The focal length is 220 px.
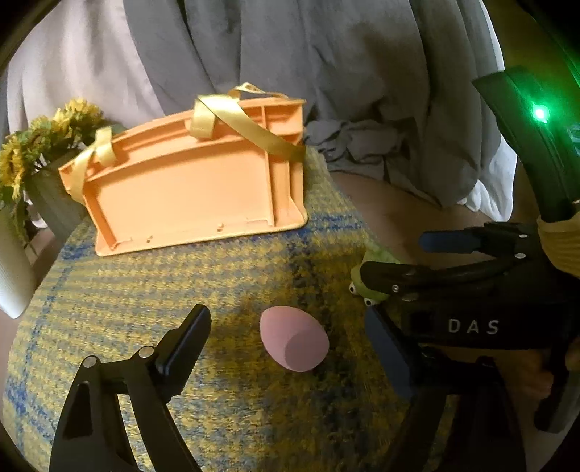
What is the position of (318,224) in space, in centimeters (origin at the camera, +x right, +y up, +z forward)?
(3.7, 2.7, 25.9)

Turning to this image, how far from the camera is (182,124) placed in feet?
0.51

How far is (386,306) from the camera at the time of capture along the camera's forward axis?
166 millimetres

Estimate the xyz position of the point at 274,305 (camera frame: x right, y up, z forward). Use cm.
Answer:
(-1.0, -4.7, 17.8)

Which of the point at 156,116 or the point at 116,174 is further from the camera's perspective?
the point at 156,116

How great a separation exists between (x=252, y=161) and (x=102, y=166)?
16.1 cm

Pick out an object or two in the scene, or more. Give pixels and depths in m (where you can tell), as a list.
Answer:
- orange plastic basket (196,185): 0.206 m
- yellow-blue woven mat (181,283): 0.197 m
- pink egg-shaped sponge (294,340): 0.121 m
- frog (360,283)

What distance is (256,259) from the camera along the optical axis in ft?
0.72

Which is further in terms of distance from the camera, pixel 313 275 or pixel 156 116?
pixel 156 116

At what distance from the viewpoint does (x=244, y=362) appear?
5.45 inches

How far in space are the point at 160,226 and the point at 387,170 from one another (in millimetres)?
380

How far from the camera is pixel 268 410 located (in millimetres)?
111

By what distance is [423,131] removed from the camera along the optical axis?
0.967ft

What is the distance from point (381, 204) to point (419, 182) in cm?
10.5

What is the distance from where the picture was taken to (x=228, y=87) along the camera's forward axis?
31.6cm

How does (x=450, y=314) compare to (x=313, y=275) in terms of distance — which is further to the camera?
(x=313, y=275)

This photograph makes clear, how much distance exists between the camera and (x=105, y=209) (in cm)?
19.9

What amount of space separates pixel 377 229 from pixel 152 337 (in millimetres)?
268
